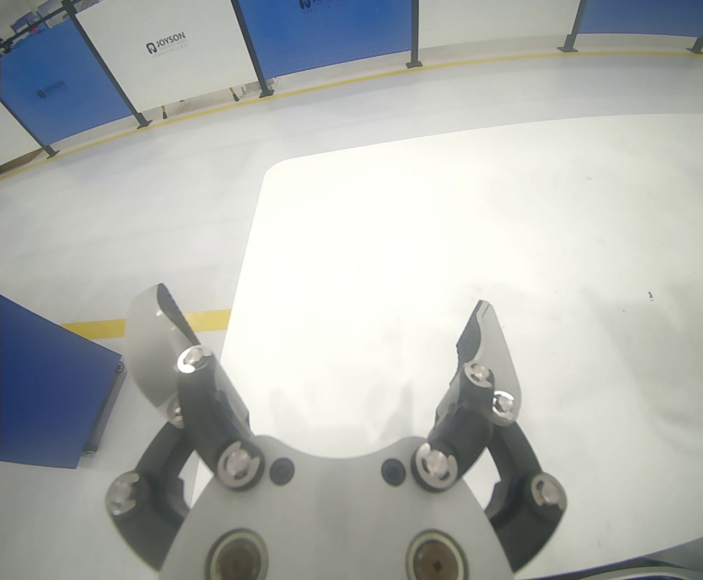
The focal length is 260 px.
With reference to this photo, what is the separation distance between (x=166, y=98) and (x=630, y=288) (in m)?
4.039

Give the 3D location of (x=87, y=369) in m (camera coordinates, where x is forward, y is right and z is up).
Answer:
(0.881, -0.904, -0.284)

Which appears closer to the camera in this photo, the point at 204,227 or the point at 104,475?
the point at 104,475

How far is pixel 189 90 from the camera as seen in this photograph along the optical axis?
273.6 cm

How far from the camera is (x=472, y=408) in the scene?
0.074m

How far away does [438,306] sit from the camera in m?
0.296

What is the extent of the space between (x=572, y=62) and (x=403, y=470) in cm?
353.1

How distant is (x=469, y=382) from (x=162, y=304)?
0.108 m

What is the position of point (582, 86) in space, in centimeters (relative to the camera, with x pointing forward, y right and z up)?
(181.6, 185.6, 156.1)

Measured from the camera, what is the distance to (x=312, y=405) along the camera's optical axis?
257 mm

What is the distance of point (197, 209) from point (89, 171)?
1840 millimetres

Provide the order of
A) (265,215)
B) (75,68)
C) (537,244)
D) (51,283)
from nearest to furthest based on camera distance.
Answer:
(537,244) → (265,215) → (51,283) → (75,68)

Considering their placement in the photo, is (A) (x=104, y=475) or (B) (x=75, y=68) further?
(B) (x=75, y=68)

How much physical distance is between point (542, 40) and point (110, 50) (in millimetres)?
4093

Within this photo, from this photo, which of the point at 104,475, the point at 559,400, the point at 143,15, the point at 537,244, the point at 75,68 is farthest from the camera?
the point at 75,68

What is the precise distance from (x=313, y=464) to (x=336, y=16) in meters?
3.157

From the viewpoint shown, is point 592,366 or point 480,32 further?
point 480,32

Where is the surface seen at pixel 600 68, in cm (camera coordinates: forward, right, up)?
(195.7, 221.1, 188.7)

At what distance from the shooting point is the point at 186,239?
1517mm

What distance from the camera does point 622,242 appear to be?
30.2 cm

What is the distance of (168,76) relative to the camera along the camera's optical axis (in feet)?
8.447

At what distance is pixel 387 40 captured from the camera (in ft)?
7.608

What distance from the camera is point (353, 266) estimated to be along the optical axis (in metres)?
0.347
